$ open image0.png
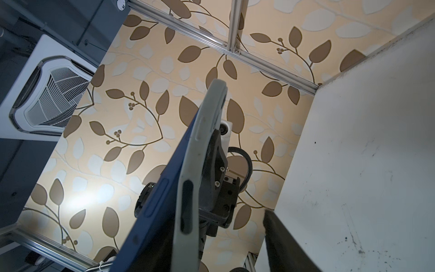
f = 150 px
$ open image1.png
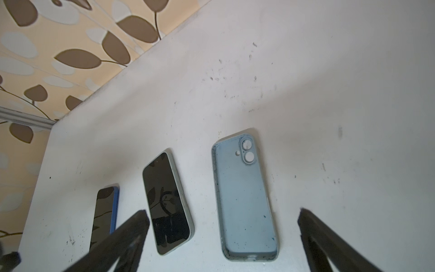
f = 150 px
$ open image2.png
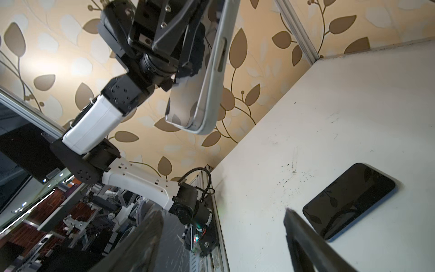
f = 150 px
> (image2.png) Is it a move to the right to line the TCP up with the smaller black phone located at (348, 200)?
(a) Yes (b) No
(a)
